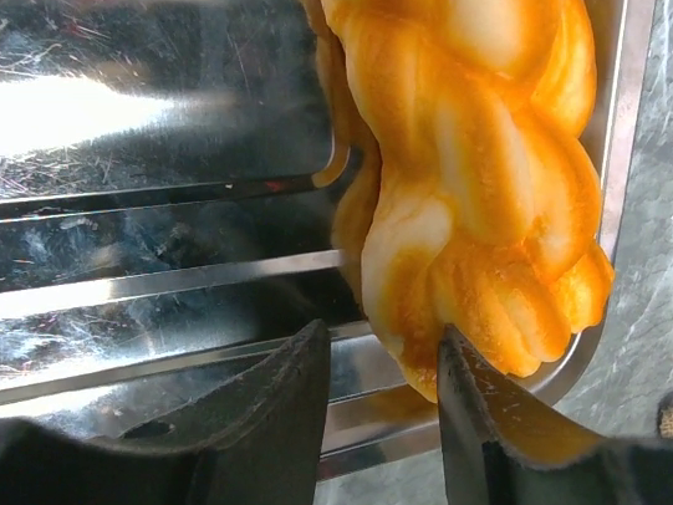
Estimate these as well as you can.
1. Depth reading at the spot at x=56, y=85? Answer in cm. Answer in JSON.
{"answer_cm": 11.8}
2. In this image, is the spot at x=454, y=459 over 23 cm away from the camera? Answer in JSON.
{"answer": false}
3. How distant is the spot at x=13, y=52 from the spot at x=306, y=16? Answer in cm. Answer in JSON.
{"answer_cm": 5.9}
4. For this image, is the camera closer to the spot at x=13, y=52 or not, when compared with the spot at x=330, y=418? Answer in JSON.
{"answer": true}
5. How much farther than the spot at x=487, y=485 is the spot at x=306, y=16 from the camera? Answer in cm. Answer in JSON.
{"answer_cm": 6.6}
